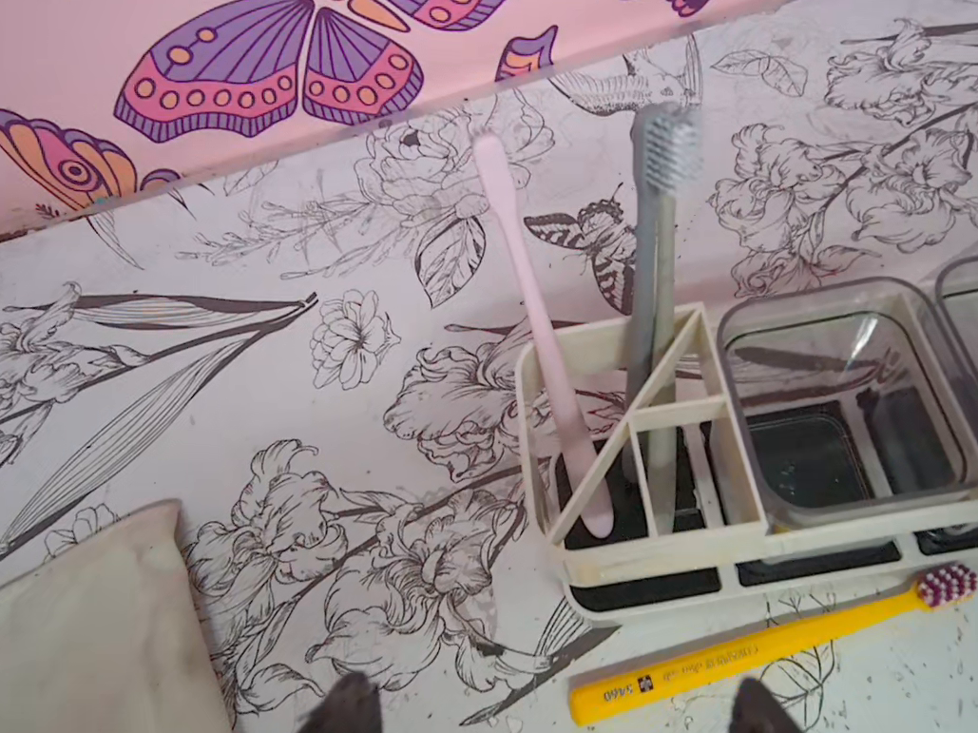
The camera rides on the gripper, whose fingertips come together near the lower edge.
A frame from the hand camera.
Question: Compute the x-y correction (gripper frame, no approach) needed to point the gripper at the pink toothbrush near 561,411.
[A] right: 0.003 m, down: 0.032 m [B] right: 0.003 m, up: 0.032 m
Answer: [A]

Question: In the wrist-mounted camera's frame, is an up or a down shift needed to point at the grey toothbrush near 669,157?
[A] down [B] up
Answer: [B]

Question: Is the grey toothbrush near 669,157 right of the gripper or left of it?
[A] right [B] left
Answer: [A]

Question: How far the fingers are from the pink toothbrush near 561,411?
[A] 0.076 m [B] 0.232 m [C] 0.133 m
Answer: [C]

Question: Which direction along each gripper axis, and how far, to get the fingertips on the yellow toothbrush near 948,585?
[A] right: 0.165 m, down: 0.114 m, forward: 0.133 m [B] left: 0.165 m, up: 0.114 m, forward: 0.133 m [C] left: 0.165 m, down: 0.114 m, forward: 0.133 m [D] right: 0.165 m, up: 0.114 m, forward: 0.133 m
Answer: [A]

